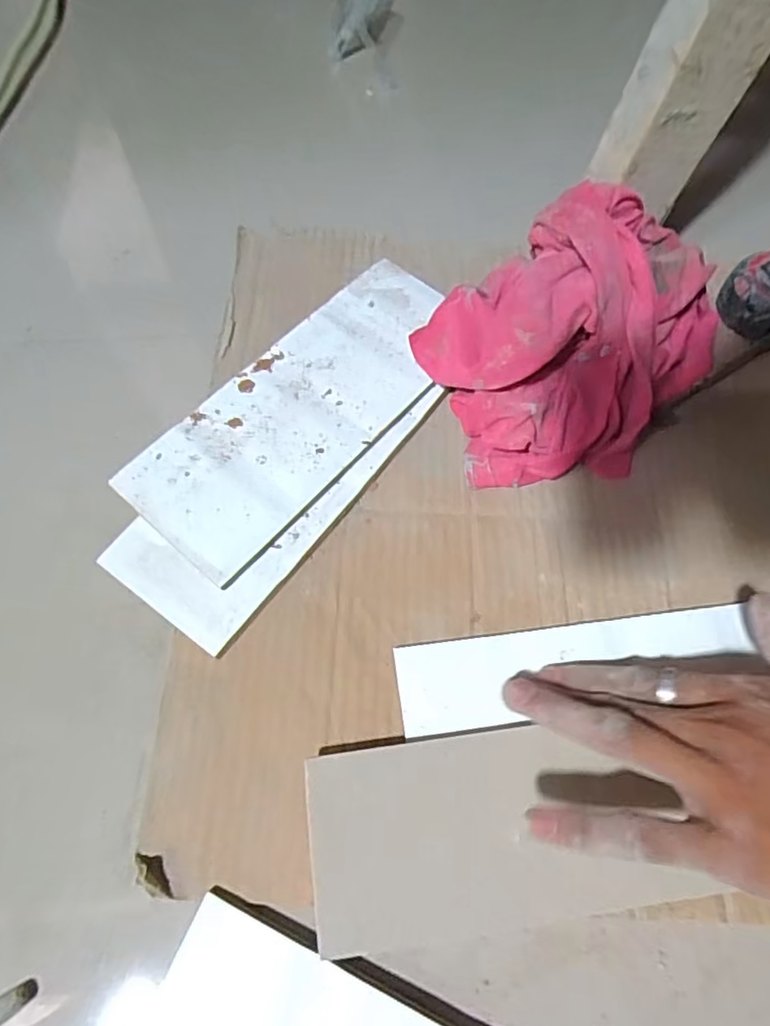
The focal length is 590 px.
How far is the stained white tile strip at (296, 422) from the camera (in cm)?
37.8
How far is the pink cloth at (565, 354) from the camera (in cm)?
36.3
